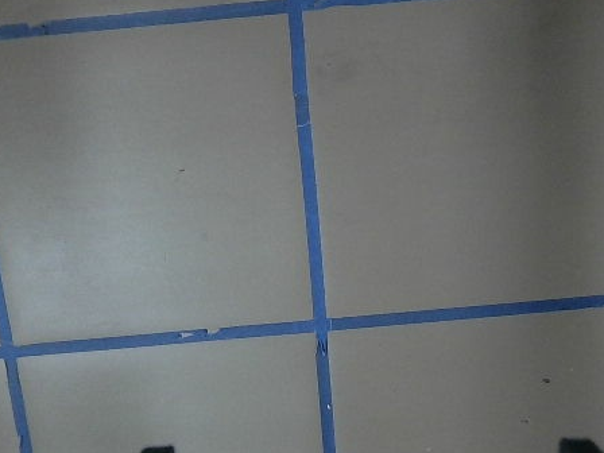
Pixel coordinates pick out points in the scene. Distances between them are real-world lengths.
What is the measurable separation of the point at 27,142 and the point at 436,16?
1.020 feet

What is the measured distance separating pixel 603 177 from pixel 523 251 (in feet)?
0.262

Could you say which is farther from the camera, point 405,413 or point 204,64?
point 405,413

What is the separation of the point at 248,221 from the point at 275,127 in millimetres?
74

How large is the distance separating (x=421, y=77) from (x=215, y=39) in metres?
0.151

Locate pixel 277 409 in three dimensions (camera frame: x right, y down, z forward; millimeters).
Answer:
(-20, 146, 502)

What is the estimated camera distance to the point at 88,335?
493 mm

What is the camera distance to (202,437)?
507mm

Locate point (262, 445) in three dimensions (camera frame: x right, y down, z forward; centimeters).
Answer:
(-3.2, 17.8, 50.8)

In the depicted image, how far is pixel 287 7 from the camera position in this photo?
44.7 cm

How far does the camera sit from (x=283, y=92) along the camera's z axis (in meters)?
0.457

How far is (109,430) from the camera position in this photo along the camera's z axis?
0.508 m

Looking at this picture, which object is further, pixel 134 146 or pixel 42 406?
pixel 42 406

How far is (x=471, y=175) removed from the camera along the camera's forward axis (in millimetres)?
466

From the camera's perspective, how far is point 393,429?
0.503 meters

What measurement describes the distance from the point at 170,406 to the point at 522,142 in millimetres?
341

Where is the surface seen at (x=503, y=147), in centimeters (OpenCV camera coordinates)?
(14.9, -5.8, 46.2)

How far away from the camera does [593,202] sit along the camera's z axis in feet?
1.535

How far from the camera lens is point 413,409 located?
50.0 cm

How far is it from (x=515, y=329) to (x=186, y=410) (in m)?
0.268

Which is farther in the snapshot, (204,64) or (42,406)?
(42,406)
